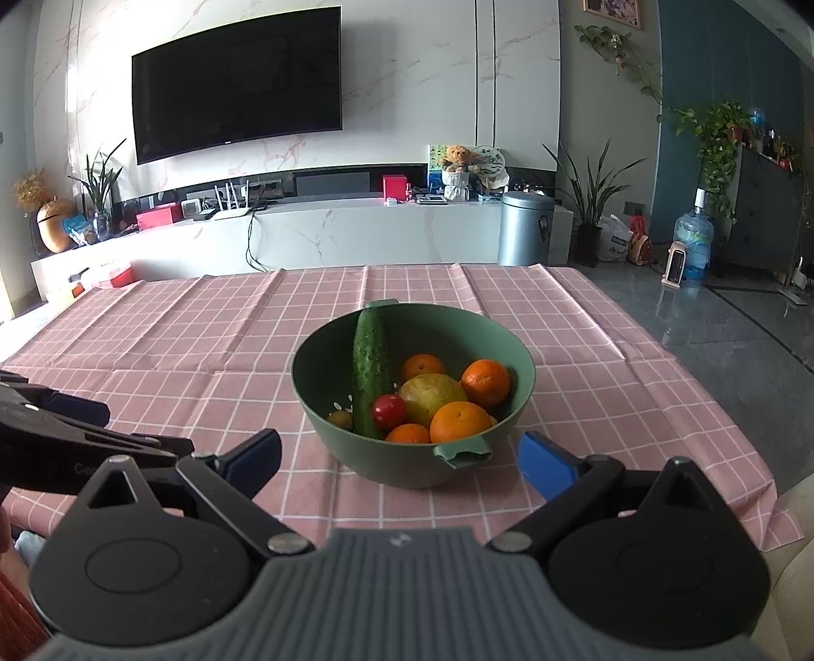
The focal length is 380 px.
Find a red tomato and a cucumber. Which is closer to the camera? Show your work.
Red tomato: at (388, 410), depth: about 28.1 cm
Cucumber: at (370, 363), depth: about 32.3 cm
Depths: 28.1 < 32.3
Answer: red tomato
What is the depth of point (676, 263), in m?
1.680
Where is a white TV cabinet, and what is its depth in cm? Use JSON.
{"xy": [355, 228], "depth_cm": 177.2}
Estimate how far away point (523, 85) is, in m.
1.630
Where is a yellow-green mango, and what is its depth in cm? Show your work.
Location: (432, 394)
Edges: (407, 411), (454, 379)
Size in the image = sqrt((454 - 407)^2 + (411 - 379)^2) = 57 px
True size: about 4.6 cm
Depth = focal length * true size / size in the image = 380 * 4.6 / 57 = 30.7 cm
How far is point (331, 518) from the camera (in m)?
0.260
